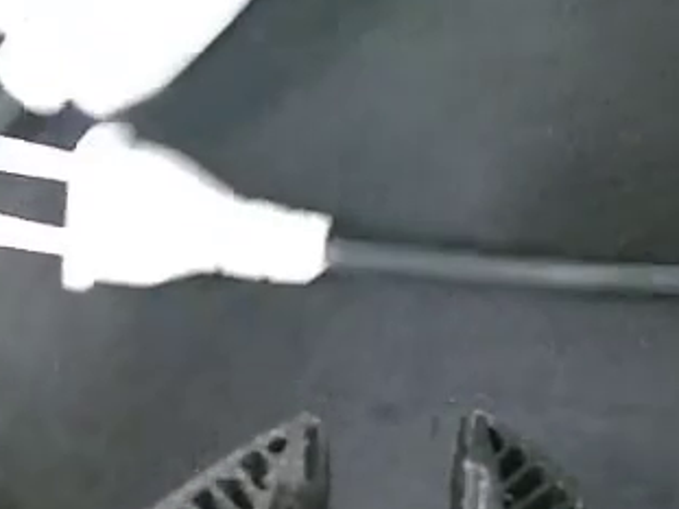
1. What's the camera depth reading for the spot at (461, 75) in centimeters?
14.7 cm
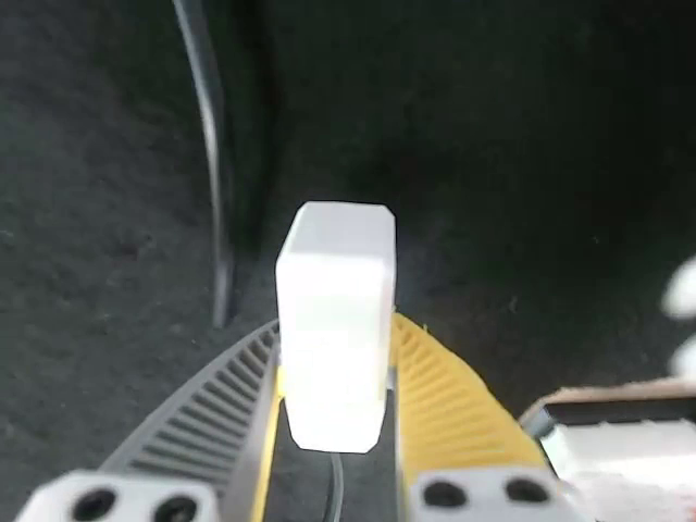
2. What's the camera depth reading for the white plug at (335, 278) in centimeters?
9.1 cm
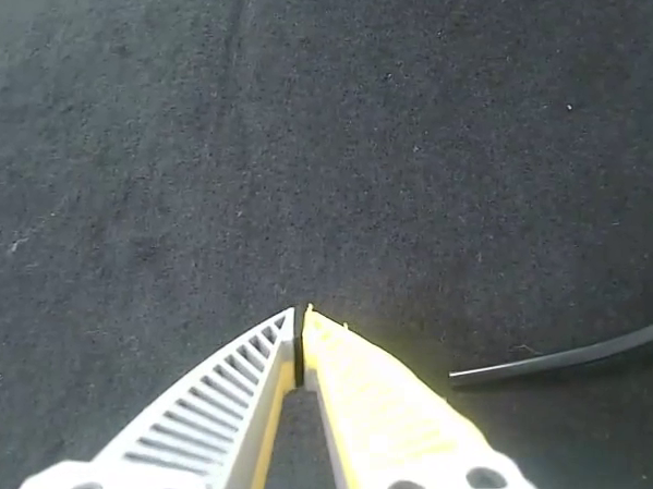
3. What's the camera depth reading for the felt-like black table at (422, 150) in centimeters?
19.3 cm
